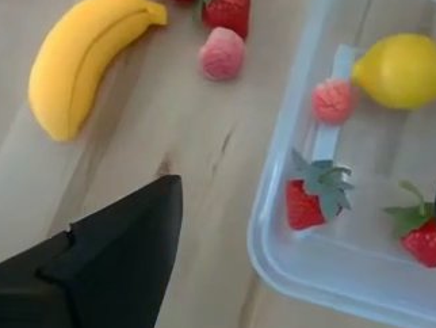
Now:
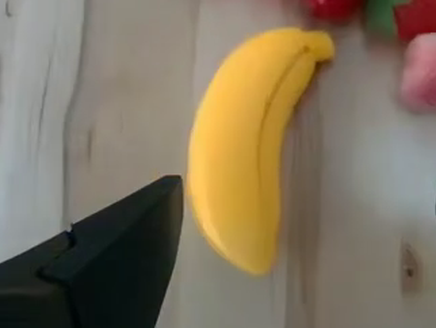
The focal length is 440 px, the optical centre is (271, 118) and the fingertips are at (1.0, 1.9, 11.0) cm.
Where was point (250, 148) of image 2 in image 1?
[77, 58]
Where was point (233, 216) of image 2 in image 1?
[51, 98]
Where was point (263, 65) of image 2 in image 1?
[108, 10]
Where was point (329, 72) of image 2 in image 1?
[162, 34]
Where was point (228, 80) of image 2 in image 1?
[81, 12]
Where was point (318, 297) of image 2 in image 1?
[97, 174]
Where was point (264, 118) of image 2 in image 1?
[91, 45]
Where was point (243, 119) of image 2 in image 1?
[79, 39]
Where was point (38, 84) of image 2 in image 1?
out of view
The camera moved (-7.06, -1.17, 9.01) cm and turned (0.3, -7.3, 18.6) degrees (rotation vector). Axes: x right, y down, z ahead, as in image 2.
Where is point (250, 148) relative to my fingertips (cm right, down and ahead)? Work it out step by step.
In image 1: (77, 58)
Lens distortion: small
Corrected for the turn = (77, 58) rotated by (-0.3, 7.3, -18.6) degrees = (132, 116)
Parallax in x = 132 - 250 = -118 px
Pixels from centre = 132 - 271 = -139 px
Depth = (focal length * move right - pixels from centre * move ahead) / parallax = (440 * (-7.06) - (-139) * 9.01) / (-118) = (-3106.4 - (-1252.39)) / (-118) = -1854.01 / (-118) = 15.7 cm
Right of the camera = (x - centre x) * depth / focal length = (250 - 271) * 15.7 / 440 = -0.7 cm
Down from the camera = (y - centre y) * depth / focal length = (148 - 118) * 15.7 / 440 = 1.1 cm
From the fingertips = (right, down, depth) - fingertips = (-0.7, 1.1, 15.7) - (1.0, 1.9, 11.0) = (-1.7, -0.8, 4.7) cm
Between the fingers? no
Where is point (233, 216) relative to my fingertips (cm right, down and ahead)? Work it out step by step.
In image 1: (51, 98)
Lens distortion: small
Corrected for the turn = (51, 98) rotated by (-0.3, 7.3, -18.6) degrees = (121, 160)
Parallax in x = 121 - 233 = -112 px
Pixels from centre = 121 - 271 = -150 px
Depth = (focal length * move right - pixels from centre * move ahead) / parallax = (440 * (-7.06) - (-150) * 9.01) / (-112) = (-3106.4 - (-1351.5)) / (-112) = -1754.9 / (-112) = 15.7 cm
Right of the camera = (x - centre x) * depth / focal length = (233 - 271) * 15.7 / 440 = -1.4 cm
Down from the camera = (y - centre y) * depth / focal length = (216 - 118) * 15.7 / 440 = 3.5 cm
From the fingertips = (right, down, depth) - fingertips = (-1.4, 3.5, 15.7) - (1.0, 1.9, 11.0) = (-2.4, 1.6, 4.7) cm
Between the fingers? no
